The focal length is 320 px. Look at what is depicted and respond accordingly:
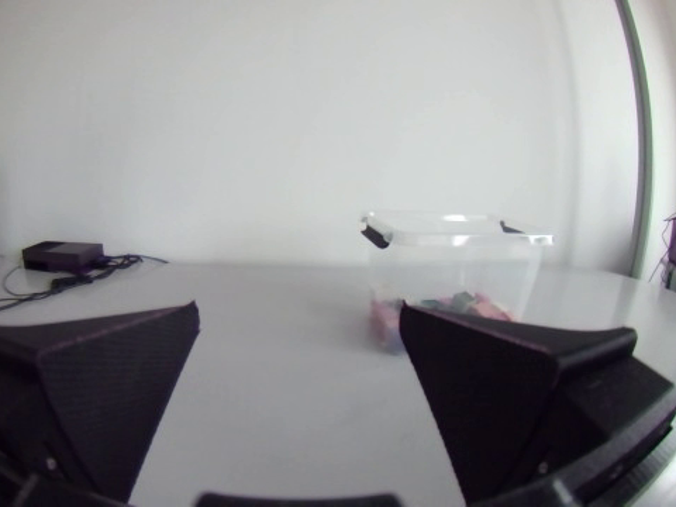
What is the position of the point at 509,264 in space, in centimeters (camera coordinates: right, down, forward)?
(24.4, 1.9, 40.9)

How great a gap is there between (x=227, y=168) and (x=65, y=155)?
1.712ft

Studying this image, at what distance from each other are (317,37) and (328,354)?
28.24 inches

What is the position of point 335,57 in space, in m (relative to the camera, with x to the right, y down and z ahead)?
(0.007, -0.484, 0.686)

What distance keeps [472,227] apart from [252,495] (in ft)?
1.777

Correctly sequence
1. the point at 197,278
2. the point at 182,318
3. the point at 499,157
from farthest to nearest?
the point at 499,157
the point at 197,278
the point at 182,318

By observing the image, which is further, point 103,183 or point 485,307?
point 103,183

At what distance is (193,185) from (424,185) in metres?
0.595

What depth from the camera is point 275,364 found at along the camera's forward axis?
0.398 metres

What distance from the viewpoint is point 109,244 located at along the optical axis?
0.732 metres

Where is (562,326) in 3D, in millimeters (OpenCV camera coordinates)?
(432, 144, 489)

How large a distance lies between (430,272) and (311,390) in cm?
20.2

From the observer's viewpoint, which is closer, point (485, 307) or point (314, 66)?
point (485, 307)

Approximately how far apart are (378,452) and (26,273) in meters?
0.899

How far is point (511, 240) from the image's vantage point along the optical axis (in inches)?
15.27

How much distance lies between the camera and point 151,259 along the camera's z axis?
2.496 ft

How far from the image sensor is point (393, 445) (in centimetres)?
27.0

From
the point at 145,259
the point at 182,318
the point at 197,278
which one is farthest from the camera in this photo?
the point at 145,259

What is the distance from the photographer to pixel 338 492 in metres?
0.215

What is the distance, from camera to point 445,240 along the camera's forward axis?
36.5 cm

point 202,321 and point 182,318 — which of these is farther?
point 202,321

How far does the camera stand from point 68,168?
25.64 inches

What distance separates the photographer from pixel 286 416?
0.306 m
